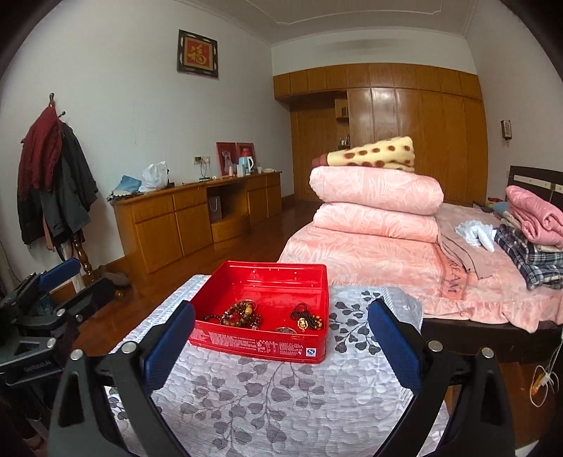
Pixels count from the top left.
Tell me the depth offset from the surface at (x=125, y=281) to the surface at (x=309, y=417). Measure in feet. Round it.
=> About -4 ft
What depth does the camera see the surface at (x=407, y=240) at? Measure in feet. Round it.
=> About 3 ft
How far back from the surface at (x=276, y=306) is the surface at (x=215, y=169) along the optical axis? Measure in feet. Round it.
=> About 7 ft
